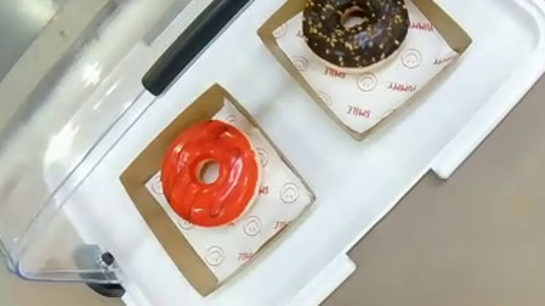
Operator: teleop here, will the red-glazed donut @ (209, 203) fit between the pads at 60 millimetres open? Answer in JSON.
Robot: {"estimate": false}
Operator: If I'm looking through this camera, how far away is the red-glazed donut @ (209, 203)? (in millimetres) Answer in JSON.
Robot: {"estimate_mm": 436}
